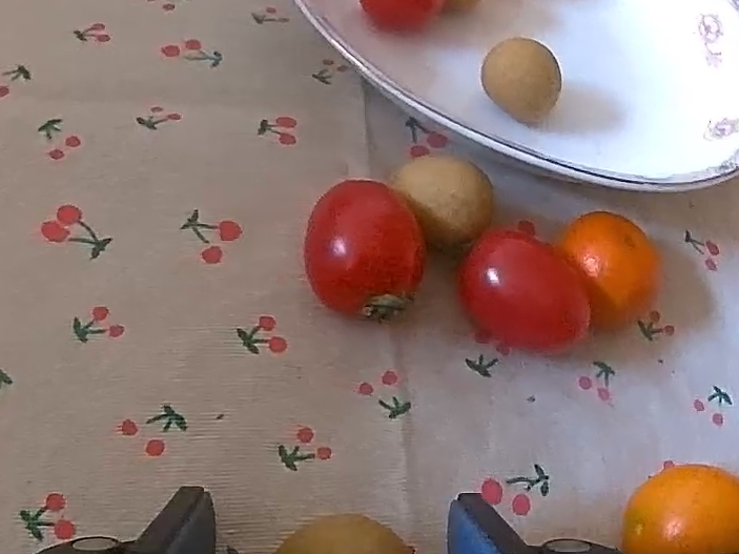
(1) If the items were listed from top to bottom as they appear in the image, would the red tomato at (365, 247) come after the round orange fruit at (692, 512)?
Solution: no
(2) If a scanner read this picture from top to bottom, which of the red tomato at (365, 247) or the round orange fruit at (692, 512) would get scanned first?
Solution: the red tomato
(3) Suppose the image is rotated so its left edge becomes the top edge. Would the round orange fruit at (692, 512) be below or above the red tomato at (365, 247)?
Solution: below
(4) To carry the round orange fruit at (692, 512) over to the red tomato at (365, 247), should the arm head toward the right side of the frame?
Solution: no
